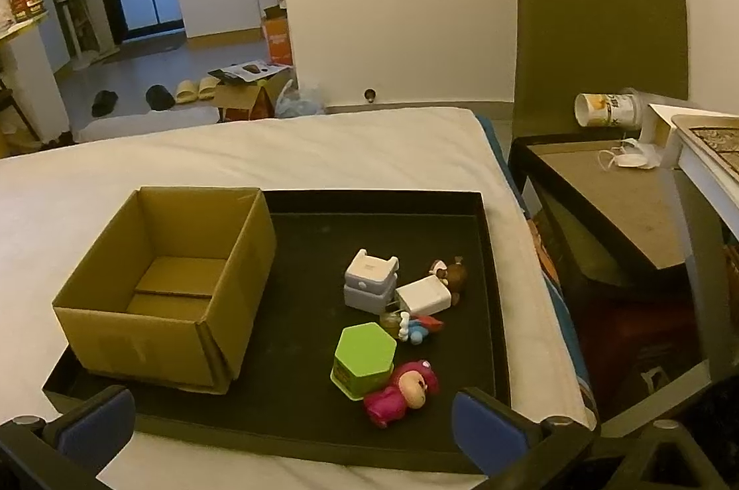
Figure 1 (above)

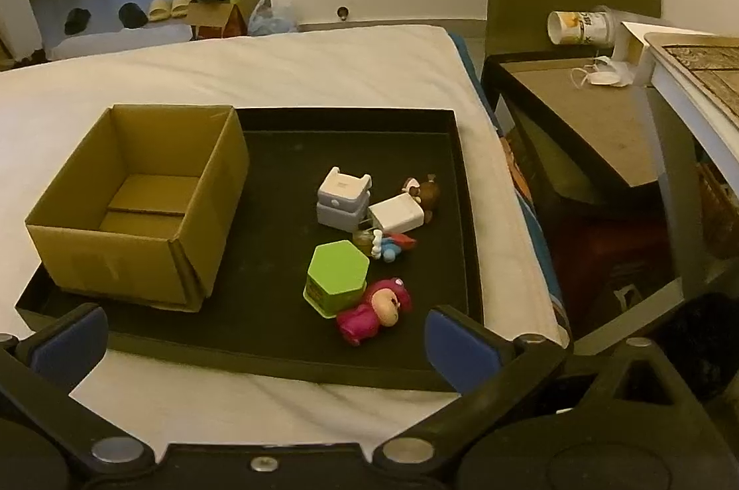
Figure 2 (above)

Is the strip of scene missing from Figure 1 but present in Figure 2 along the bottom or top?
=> Bottom
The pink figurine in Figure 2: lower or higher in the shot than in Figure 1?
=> Higher
